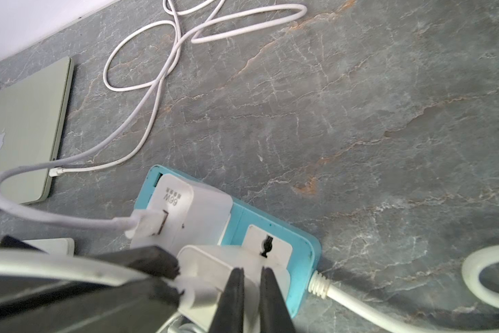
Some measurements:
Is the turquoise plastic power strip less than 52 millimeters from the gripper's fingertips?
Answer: Nope.
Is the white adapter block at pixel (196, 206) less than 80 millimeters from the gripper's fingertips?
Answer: Yep.
